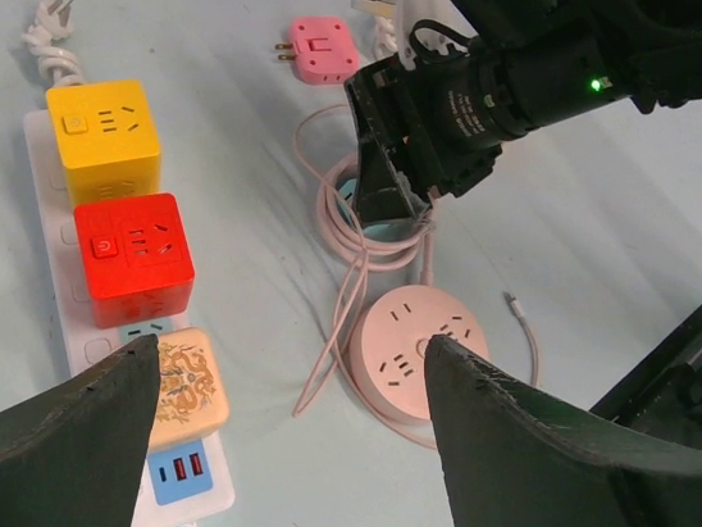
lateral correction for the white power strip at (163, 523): left
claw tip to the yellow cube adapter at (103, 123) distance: 24.8 centimeters
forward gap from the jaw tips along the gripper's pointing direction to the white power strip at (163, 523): 1.6 centimeters
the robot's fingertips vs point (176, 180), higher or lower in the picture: lower
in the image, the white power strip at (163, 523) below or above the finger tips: below
